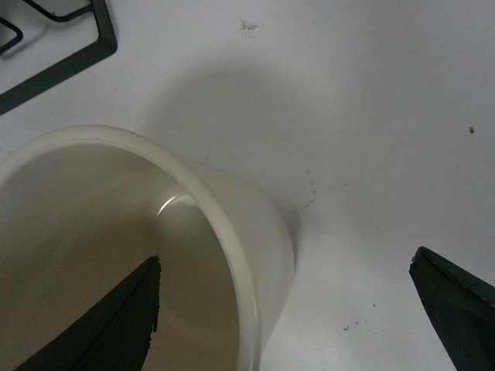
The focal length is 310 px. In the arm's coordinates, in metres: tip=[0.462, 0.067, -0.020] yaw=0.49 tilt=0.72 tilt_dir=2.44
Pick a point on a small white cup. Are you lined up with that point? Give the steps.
Small white cup: pixel (97, 199)
Where the gripper would land if it went straight down: (272, 258)
Gap right in the picture ≈ -0.074 m
Gap up in the picture ≈ 0.021 m
Picture right, in the arm's axes = (cos(yaw), sin(yaw)) = (cos(0.49), sin(0.49)) = (0.882, 0.471)
Picture up, in the arm's axes = (-sin(yaw), cos(yaw)) = (-0.471, 0.882)
Move = gap right · picture right + gap up · picture up = -0.074 · (0.882, 0.471) + 0.021 · (-0.471, 0.882) = (-0.075, -0.016) m
Goal = tip + move = (0.462, 0.067) + (-0.075, -0.016) = (0.387, 0.051) m
Distance to move = √((-0.075)² + (-0.016)²) = 0.077 m
Lined up (within 0.02 m)? 0.077 ≥ 0.02, so no
